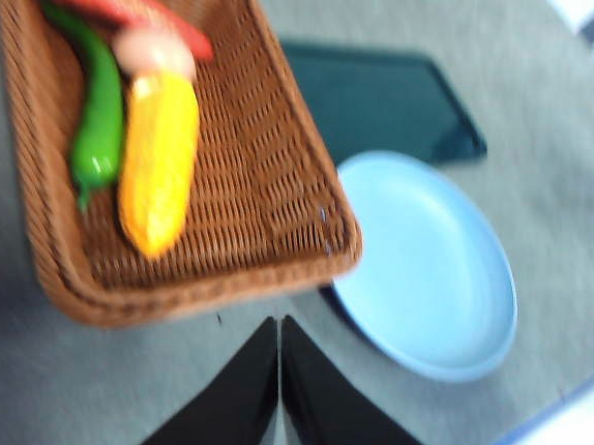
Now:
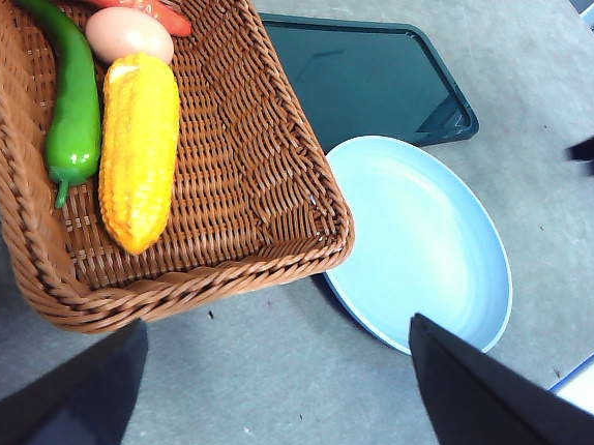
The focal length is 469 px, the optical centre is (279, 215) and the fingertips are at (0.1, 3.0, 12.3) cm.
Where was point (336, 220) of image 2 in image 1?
[344, 231]
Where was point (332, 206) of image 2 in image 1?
[341, 217]
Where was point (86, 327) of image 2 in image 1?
[100, 321]
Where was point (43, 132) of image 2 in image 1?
[69, 140]
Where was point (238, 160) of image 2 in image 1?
[251, 172]
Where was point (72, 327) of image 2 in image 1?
[87, 321]
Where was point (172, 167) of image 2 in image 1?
[189, 178]
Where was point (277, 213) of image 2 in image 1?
[287, 223]
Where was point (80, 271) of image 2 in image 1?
[96, 272]
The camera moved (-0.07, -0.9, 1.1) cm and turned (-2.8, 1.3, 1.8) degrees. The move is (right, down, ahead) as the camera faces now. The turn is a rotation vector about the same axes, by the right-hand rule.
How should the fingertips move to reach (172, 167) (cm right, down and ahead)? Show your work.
Match in image 1: (189, 178)
Lens distortion: small, but the point shifts too little to triangulate reliably
Estimated depth ≈ 28.7 cm
Right of the camera = (x - centre x) × depth / focal length = (172 - 279) × 28.7 / 469 = -6.5 cm
Down from the camera = (y - centre y) × depth / focal length = (167 - 215) × 28.7 / 469 = -2.9 cm
From the fingertips = (right, down, depth) - fingertips = (-6.5, -2.9, 28.7) - (0.1, 3.0, 12.3) = (-6.6, -5.9, 16.4) cm
If I closed now, would that point be between the fingertips? no
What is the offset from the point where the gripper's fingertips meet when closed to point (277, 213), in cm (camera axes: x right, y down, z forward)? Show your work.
Match in image 1: (287, 223)
Lens distortion: small, but the point shifts too little to triangulate reliably
Estimated depth ≈ 33.7 cm
Right of the camera = (x - centre x) × depth / focal length = (277 - 279) × 33.7 / 469 = -0.1 cm
Down from the camera = (y - centre y) × depth / focal length = (213 - 215) × 33.7 / 469 = -0.1 cm
From the fingertips = (right, down, depth) - fingertips = (-0.1, -0.1, 33.7) - (0.1, 3.0, 12.3) = (-0.2, -3.1, 21.4) cm
If I closed now, would that point be between the fingertips? no
